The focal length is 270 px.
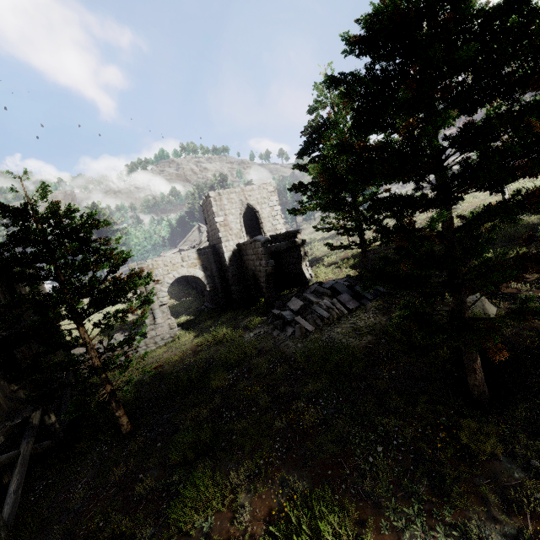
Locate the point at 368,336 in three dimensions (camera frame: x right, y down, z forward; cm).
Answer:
(388, 261, 1065)

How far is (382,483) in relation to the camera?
526cm

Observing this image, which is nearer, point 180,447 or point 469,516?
point 469,516

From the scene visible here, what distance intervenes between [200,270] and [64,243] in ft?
44.1

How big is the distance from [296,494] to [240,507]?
1.25m

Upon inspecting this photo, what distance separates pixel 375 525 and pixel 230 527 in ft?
9.34

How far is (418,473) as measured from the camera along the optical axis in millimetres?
5344

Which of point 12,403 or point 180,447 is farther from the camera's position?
point 12,403

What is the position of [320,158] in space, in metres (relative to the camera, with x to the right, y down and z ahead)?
(2.94, -6.55, 15.81)

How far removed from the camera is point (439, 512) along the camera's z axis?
15.3 feet

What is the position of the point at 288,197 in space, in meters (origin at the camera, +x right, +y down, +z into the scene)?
(4.82, -18.52, 68.50)

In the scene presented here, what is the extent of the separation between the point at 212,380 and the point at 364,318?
7.33 metres

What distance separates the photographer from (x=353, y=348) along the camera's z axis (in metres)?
10.1

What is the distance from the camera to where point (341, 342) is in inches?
391

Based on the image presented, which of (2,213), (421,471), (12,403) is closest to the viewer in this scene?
(421,471)

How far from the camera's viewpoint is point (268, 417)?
26.6ft

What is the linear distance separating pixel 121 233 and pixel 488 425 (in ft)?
167

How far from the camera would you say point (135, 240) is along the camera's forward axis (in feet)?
186

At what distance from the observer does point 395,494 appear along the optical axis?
5.15 meters

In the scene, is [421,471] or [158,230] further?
[158,230]

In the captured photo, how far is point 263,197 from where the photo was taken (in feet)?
77.2

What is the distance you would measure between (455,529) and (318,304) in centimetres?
1018

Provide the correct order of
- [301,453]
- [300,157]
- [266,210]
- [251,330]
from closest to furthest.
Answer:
1. [301,453]
2. [300,157]
3. [251,330]
4. [266,210]
